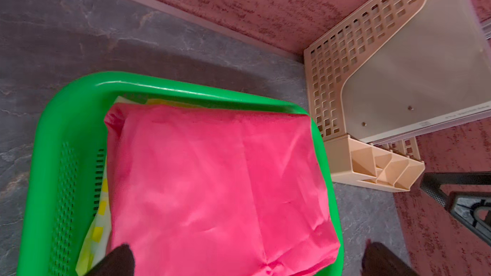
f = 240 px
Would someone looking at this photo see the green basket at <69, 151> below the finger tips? no
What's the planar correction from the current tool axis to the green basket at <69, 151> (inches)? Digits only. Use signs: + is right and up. [-7.1, -1.9]
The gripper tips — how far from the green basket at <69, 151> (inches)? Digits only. 9.1
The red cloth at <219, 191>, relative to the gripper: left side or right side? left
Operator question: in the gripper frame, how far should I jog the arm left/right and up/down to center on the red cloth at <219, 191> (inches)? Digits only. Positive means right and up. [-1.3, -3.7]
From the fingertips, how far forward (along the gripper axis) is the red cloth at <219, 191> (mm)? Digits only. 137
